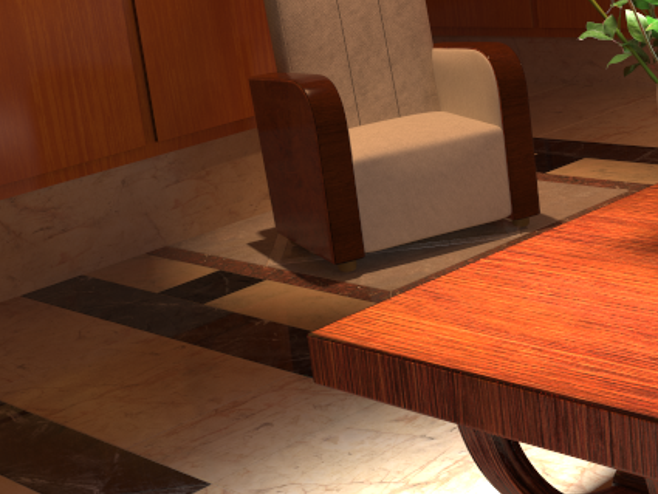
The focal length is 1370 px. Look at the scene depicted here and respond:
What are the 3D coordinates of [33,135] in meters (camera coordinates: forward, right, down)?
(4.42, -0.93, -0.35)

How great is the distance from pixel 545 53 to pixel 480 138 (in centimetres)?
277

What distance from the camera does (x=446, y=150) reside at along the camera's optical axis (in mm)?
4251

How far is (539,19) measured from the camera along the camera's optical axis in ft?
22.4

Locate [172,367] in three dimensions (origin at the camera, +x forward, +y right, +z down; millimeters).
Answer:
(3651, -403, 313)

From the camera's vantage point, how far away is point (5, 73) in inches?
171

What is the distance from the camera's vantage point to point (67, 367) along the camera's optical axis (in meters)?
3.77

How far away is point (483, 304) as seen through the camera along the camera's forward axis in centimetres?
214

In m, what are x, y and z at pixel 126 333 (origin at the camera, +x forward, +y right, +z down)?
(3.98, -0.57, 0.24)

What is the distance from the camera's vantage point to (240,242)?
15.6 ft

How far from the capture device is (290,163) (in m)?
4.35

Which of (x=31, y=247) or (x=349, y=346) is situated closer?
(x=349, y=346)

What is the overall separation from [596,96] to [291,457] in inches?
152

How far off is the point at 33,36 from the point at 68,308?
864 mm

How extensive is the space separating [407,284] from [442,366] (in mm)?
2138

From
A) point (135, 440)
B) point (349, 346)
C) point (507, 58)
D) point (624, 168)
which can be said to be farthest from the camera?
point (624, 168)

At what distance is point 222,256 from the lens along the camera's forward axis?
462 cm

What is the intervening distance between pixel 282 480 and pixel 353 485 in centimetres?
16

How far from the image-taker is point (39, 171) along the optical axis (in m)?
4.45

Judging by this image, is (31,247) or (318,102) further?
(31,247)

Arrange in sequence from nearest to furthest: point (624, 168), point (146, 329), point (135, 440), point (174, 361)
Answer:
1. point (135, 440)
2. point (174, 361)
3. point (146, 329)
4. point (624, 168)

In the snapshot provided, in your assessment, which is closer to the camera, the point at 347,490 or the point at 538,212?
the point at 347,490

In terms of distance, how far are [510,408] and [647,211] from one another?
81cm
